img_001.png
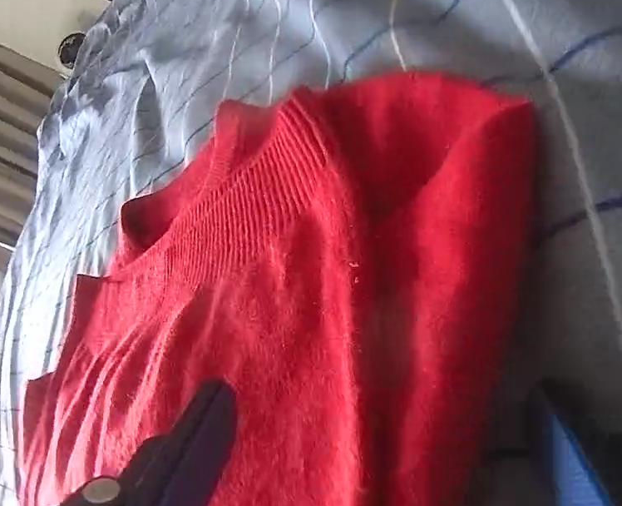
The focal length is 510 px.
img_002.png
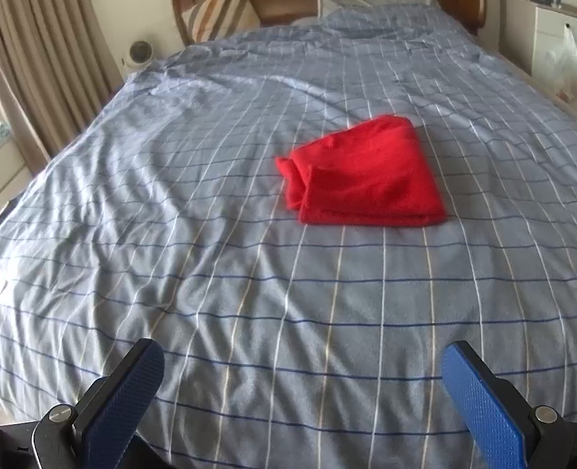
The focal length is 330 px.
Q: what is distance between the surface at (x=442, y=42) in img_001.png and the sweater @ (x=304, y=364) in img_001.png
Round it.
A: 0.12 meters
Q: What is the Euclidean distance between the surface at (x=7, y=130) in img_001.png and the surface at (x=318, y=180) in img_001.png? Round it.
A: 2.36 meters
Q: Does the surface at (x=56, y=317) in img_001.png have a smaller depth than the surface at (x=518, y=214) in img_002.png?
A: nope
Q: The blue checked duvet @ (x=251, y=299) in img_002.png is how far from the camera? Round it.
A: 0.35 meters
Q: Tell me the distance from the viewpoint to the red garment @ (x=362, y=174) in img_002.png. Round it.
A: 0.42 meters
